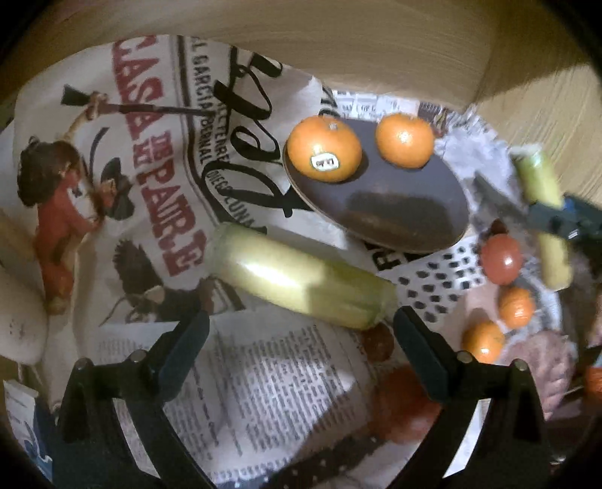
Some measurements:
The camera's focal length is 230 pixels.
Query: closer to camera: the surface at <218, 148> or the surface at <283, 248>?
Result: The surface at <283, 248>.
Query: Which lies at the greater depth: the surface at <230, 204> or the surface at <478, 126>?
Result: The surface at <478, 126>.
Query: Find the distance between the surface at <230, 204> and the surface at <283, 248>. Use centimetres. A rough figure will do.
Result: Approximately 8 centimetres.
